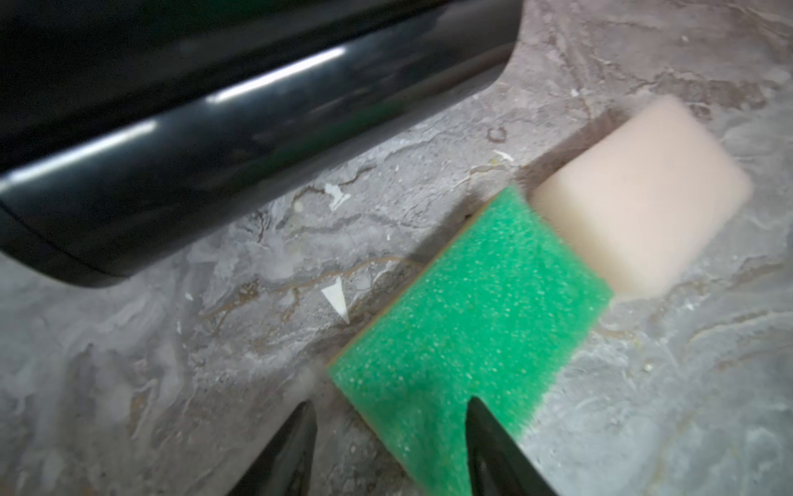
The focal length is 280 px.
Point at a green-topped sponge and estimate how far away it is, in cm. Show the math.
Position in the image: (480, 333)
Edges: (384, 444), (572, 253)
Apparent span = sqrt((572 - 384)^2 + (444 - 253)^2) = 268 px
Physical span ≈ 11.1 cm
Depth = focal length * physical span / apparent span = 280 * 11.1 / 268 = 11.6 cm
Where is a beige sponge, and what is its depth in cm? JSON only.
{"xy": [640, 202], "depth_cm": 13.8}
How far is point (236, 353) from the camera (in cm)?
11.4
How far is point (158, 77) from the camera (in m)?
0.069
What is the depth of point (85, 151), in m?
0.067
